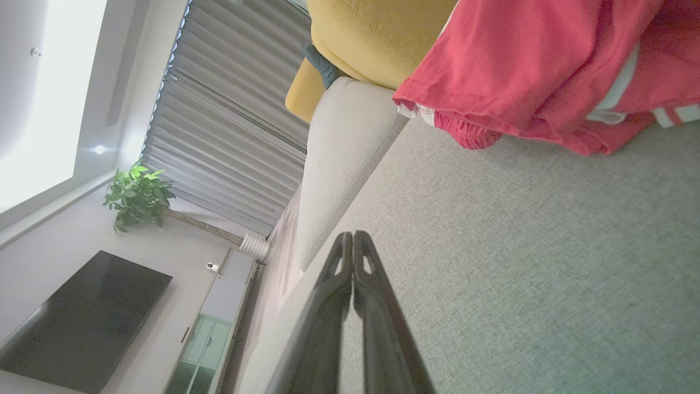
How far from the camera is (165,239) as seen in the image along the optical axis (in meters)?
3.26

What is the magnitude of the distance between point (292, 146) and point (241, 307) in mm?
2200

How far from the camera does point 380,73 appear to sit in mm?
716

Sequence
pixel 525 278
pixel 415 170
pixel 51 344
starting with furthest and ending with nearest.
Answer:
pixel 51 344 → pixel 415 170 → pixel 525 278

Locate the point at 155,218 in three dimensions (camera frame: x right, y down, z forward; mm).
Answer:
(-2421, -3, 3302)

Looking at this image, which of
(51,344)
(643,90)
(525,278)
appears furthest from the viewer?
(51,344)

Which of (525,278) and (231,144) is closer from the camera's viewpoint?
(525,278)

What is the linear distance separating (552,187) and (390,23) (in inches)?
17.46

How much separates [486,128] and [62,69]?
3484 mm

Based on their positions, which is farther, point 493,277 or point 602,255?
point 493,277

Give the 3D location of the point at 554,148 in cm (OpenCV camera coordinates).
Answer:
(13.0, -4.5, 16.8)

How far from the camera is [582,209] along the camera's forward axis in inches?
5.55

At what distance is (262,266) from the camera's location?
351.4 centimetres

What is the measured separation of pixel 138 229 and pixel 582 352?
4021 mm

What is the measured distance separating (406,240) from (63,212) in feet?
13.31

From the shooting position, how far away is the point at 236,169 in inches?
154.10

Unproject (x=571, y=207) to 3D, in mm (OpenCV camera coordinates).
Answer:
(122, -6, 146)

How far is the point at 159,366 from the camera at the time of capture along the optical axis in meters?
2.22

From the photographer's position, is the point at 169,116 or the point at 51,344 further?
the point at 169,116

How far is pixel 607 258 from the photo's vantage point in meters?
0.12

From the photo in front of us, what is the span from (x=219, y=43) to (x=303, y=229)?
350.8 cm

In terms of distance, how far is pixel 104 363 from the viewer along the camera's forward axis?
1981 mm

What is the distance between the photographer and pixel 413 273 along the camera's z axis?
230mm
